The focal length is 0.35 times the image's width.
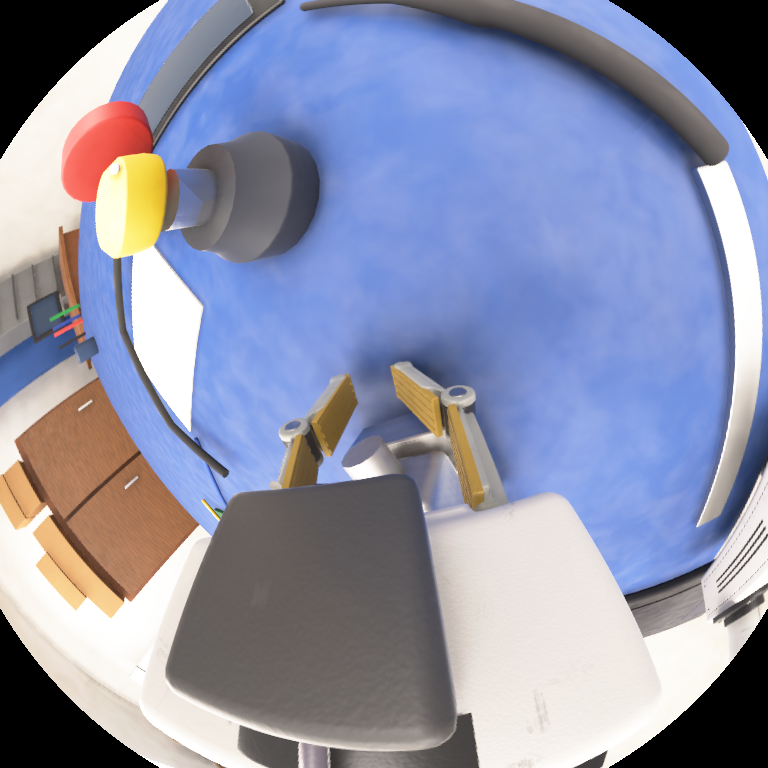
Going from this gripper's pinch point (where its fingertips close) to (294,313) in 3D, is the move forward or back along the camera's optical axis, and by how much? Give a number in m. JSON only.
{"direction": "forward", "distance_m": 0.021}

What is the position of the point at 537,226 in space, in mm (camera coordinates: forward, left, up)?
(109, -81, 84)

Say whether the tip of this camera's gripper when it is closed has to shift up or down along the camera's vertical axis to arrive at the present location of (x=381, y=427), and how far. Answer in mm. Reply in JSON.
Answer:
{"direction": "down", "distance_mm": 27}

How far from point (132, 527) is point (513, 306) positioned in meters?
2.44

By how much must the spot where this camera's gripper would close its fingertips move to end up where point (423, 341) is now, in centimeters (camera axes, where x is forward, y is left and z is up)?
(-0.5, -3.0, 3.3)

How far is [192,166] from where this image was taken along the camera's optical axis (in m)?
0.10

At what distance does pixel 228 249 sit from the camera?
131mm

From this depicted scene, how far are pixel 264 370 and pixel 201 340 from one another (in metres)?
0.11

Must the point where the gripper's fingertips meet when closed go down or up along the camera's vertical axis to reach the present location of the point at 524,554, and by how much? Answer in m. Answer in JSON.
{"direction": "down", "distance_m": 0.024}

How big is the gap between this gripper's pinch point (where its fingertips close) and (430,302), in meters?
0.07

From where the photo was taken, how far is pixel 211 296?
0.726ft

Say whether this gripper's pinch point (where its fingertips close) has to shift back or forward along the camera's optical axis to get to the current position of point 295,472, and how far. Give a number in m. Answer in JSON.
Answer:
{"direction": "back", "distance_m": 0.071}

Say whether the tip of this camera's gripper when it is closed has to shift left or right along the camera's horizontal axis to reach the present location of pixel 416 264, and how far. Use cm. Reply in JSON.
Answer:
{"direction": "right", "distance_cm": 2.4}

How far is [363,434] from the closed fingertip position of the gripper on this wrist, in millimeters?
52

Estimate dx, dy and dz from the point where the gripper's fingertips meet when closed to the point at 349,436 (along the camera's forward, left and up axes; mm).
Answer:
(63, 26, -41)

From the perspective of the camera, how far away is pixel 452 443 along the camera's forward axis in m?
0.12

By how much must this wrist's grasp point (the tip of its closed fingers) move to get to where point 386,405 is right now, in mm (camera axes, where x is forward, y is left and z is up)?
(30, -7, -10)

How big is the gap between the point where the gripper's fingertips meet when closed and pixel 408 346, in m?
0.04

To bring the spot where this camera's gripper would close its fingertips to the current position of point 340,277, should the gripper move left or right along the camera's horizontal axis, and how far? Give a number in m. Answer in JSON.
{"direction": "left", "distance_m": 0.024}

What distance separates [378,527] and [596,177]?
6.99 inches
